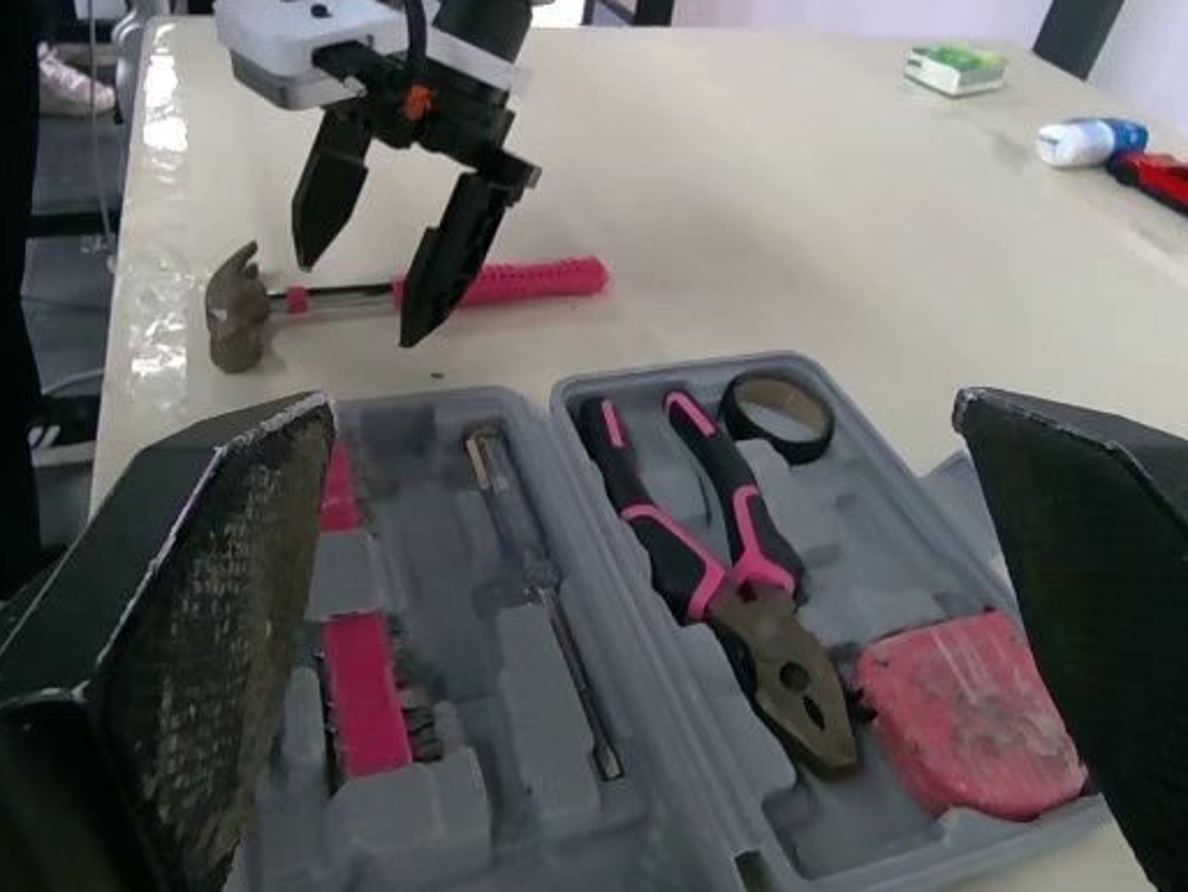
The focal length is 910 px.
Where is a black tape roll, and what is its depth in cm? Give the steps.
Pixel: (795, 401)
Endpoints: (728, 392), (829, 438)
Span in the image = sqrt((829 - 728)^2 + (438 - 392)^2) = 111 px
Physical span ≈ 4.2 cm
Depth = focal length * physical span / span in the image = 910 * 4.2 / 111 = 34.4 cm
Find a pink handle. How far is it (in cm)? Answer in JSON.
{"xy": [573, 274], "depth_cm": 42.5}
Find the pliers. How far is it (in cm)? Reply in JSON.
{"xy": [749, 603], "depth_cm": 27.4}
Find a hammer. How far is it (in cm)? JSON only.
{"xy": [239, 302], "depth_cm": 37.5}
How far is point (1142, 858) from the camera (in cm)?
7.1
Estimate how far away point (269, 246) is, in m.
0.443
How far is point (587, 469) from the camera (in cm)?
31.0
